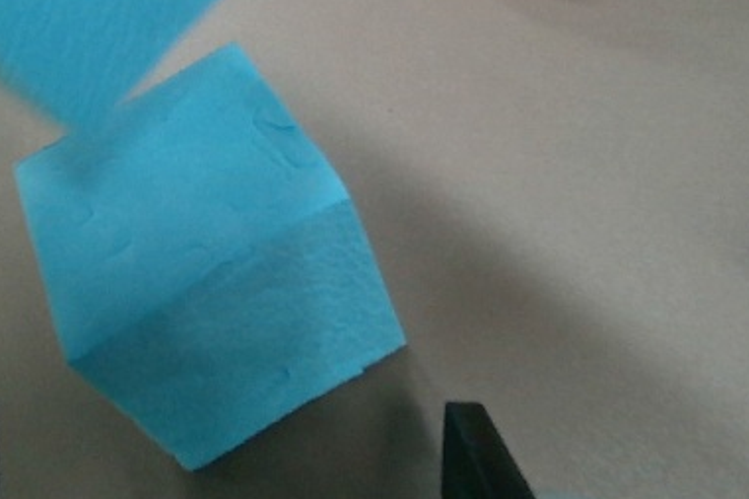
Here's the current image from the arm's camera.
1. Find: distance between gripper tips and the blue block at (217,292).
3.4cm.
